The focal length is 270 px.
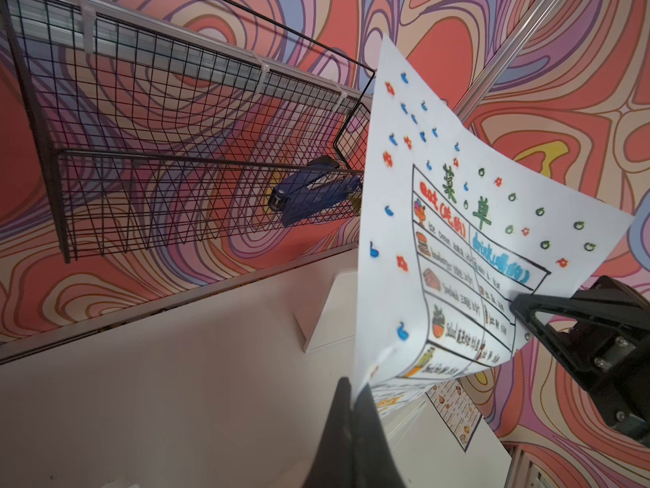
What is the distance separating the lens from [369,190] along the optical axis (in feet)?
0.371

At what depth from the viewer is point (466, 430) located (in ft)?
2.249

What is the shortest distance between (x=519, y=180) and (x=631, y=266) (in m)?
0.581

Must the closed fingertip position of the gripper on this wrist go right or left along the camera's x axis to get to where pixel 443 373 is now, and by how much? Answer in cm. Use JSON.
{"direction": "right", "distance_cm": 5.2}

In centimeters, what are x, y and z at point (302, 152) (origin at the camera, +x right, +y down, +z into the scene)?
(-4.2, -16.6, 53.0)

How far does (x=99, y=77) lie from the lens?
0.285 metres

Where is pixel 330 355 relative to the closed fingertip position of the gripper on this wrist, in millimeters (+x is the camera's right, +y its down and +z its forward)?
(8, 199, 561)

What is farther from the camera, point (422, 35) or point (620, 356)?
point (422, 35)

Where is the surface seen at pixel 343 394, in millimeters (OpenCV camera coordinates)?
(6, 44, 85)

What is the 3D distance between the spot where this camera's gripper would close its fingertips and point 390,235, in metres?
0.060

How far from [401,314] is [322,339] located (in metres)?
0.565

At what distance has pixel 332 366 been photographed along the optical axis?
2.103 ft

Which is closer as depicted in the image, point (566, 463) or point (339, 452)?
point (339, 452)

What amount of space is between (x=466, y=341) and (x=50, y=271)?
0.532 meters

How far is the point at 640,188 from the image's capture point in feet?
1.562

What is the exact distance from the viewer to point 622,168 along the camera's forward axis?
0.491 metres

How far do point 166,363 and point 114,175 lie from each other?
313 mm

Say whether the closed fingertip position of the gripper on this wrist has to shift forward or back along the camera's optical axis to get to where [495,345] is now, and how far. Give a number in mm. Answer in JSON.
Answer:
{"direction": "forward", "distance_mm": 77}

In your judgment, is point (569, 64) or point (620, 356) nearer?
point (620, 356)

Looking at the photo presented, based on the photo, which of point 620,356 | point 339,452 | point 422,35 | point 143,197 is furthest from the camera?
point 422,35

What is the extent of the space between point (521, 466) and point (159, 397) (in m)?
0.892

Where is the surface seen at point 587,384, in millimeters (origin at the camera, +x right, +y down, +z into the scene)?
(207, 103, 197)

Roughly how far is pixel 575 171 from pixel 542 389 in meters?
0.513

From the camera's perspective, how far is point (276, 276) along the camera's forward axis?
2.393 ft

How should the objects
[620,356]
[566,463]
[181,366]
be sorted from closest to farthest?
[620,356] → [181,366] → [566,463]

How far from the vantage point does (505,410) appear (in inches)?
29.18

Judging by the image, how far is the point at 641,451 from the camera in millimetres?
542
